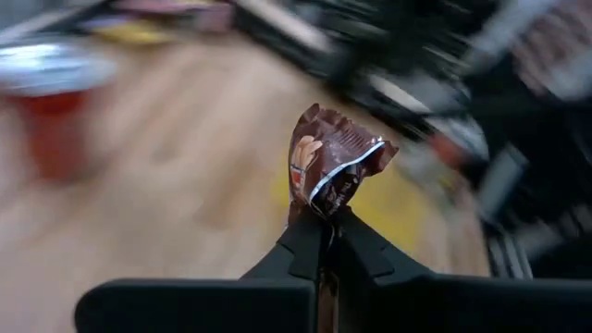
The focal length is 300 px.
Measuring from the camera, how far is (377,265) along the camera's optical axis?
0.211 feet

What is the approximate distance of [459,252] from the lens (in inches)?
19.64

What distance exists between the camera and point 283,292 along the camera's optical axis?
0.035 meters

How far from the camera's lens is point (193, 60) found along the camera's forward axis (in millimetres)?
462

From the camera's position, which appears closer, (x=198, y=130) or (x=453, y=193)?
(x=198, y=130)

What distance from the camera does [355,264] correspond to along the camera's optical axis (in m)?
0.069

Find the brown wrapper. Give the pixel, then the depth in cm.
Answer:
(324, 203), 9.3 cm

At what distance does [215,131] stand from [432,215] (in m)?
0.390

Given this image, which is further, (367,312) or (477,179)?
(477,179)

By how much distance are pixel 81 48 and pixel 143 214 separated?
0.245 m

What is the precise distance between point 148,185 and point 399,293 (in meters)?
0.324

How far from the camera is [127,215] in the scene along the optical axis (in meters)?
0.294

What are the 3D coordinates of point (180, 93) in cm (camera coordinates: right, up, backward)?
(-16.2, 10.4, -41.3)

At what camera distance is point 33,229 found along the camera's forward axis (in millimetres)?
253

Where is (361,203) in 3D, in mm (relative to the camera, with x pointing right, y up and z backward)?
(95, -51, -452)

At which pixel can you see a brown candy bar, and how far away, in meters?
(333,160), 0.094 meters

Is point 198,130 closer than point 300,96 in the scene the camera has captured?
Yes

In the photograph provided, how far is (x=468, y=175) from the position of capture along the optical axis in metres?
0.664

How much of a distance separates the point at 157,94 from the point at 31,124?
0.201 metres
